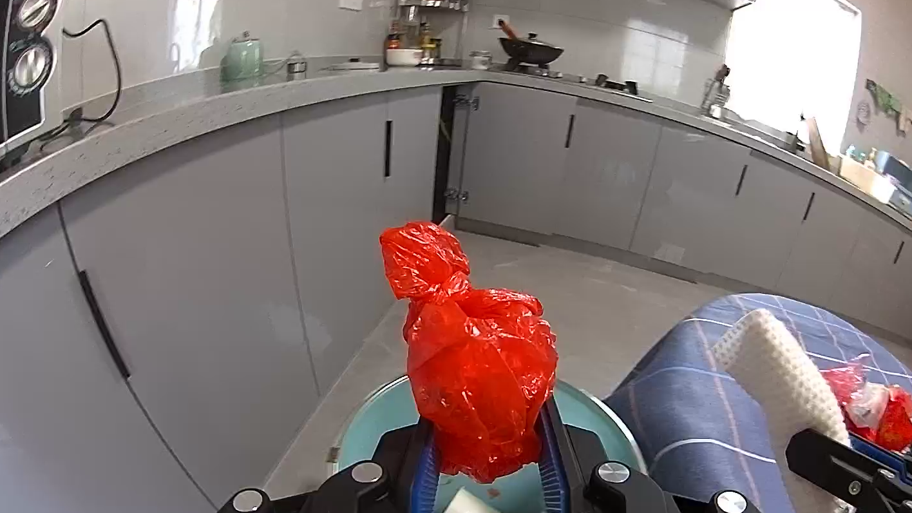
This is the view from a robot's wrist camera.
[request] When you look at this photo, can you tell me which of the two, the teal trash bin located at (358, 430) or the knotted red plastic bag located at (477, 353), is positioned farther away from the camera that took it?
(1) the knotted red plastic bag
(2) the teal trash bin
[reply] 2
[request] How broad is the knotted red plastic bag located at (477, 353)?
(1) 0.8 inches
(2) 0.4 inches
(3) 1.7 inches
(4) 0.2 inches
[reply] 3
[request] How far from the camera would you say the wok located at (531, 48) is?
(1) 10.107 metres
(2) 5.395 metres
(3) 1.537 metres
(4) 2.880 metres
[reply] 3
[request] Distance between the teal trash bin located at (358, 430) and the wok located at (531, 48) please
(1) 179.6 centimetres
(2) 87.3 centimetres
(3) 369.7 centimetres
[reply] 1
